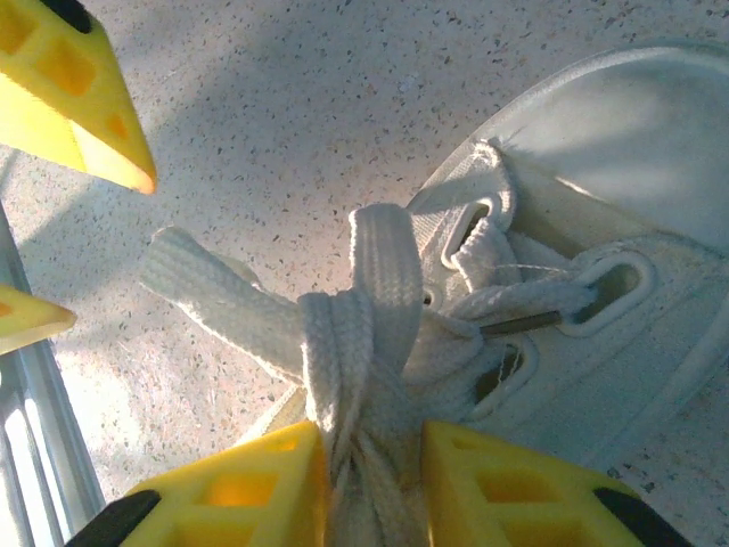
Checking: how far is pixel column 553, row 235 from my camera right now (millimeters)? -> 110 mm
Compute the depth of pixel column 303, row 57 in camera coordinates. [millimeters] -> 233 mm
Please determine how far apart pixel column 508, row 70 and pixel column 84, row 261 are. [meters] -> 0.293 m
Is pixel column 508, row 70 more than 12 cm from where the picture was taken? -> Yes
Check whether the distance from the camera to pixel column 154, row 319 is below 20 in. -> Yes
